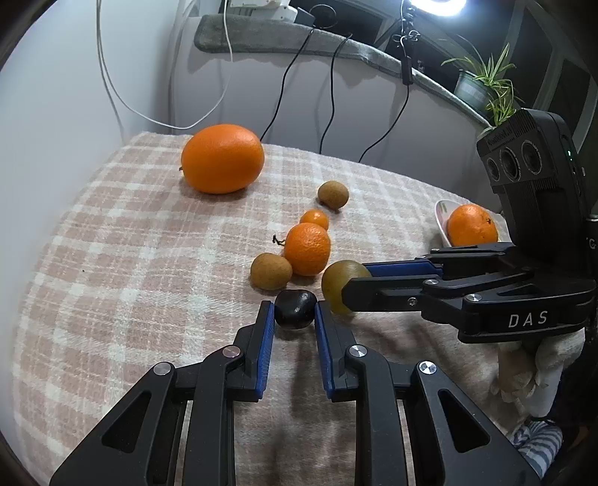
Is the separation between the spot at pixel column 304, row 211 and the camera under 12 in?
Yes
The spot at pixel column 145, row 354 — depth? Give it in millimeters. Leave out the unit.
100
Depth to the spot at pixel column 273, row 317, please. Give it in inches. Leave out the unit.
4.4
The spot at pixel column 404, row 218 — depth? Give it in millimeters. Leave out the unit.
257
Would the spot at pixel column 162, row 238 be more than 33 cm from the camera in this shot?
No
